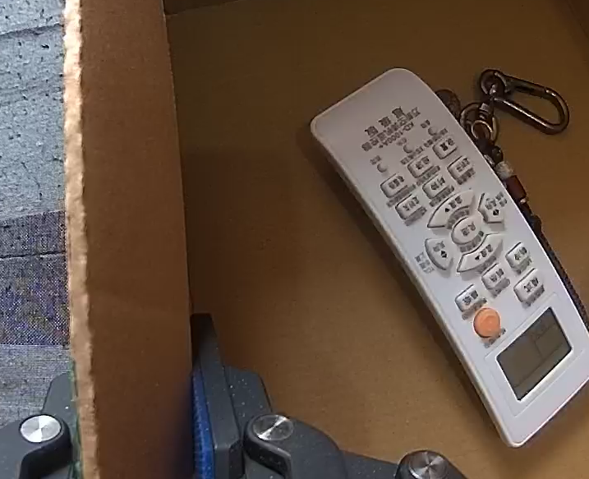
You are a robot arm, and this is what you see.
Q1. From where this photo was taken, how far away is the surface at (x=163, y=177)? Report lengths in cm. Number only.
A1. 10.4

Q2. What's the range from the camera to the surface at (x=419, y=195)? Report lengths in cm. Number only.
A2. 16.5

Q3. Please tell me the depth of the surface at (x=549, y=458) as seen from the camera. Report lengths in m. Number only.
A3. 0.161

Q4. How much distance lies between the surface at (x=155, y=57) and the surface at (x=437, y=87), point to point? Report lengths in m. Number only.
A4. 0.131

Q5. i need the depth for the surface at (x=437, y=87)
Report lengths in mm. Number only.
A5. 203

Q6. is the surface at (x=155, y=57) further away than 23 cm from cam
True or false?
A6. False

